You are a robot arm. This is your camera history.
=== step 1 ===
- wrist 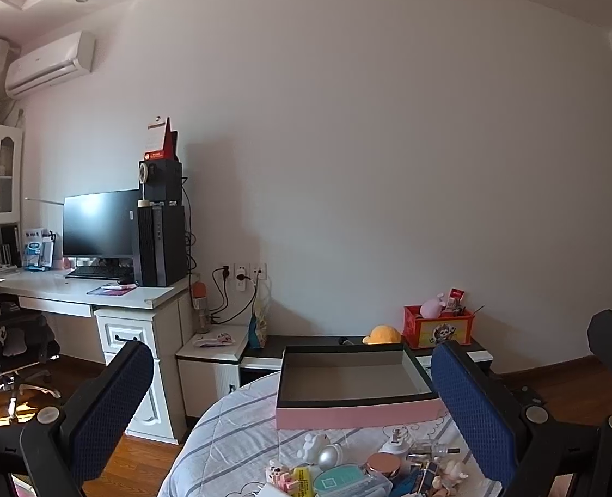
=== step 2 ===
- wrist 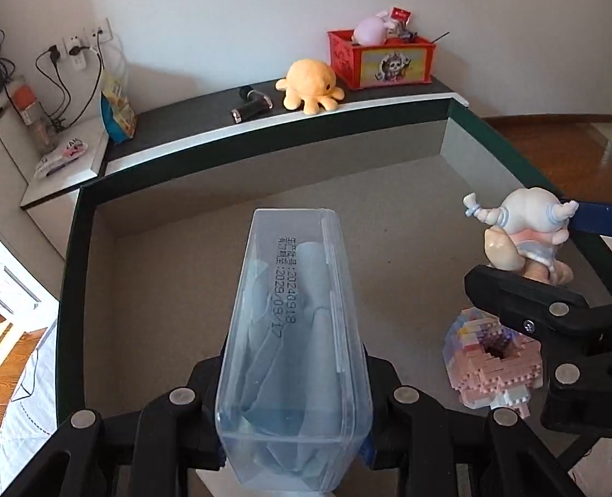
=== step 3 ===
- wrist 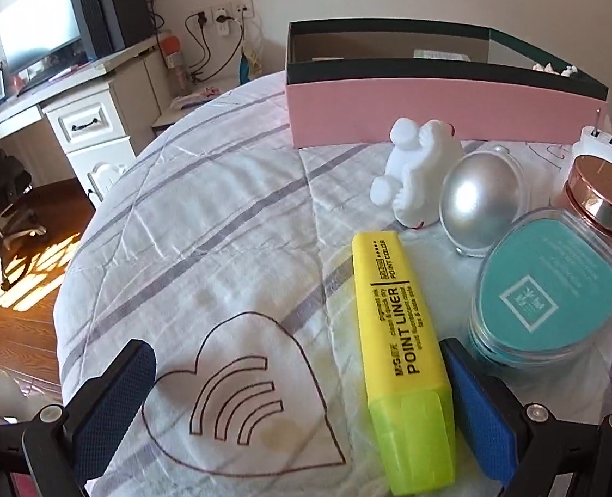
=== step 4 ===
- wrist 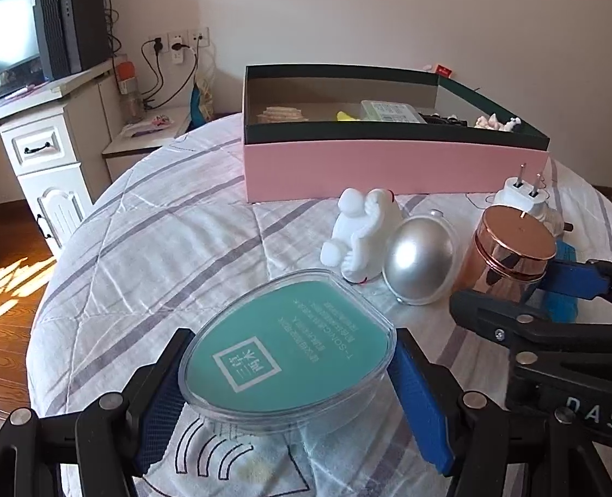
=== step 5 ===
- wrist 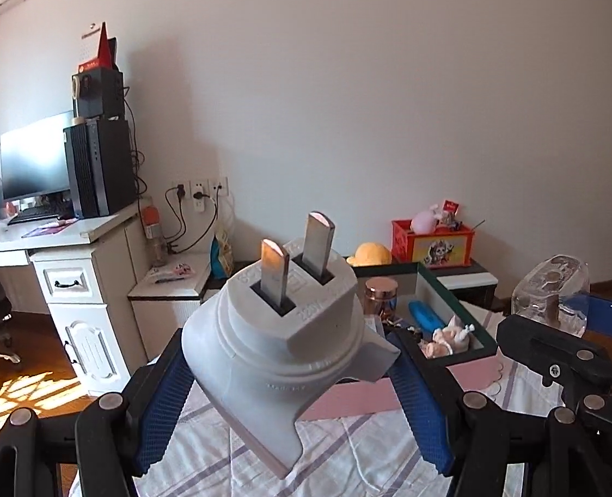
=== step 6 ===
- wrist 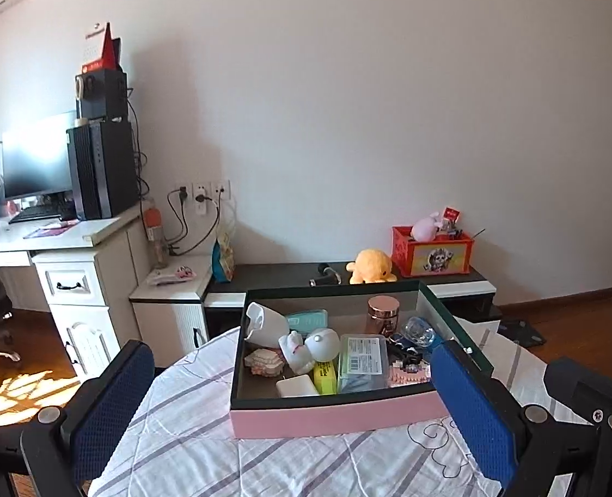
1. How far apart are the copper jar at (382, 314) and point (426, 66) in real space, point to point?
1.34 m
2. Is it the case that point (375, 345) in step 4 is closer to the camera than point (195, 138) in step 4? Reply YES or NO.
YES
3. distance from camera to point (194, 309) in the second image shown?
0.18 m
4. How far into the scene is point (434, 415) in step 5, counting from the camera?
0.07 m
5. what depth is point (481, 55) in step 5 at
1.30 m
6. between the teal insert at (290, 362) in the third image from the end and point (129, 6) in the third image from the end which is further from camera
point (129, 6) in the third image from the end
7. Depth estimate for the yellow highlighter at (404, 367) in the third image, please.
0.09 m
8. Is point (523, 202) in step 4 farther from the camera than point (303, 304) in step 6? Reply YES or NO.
NO
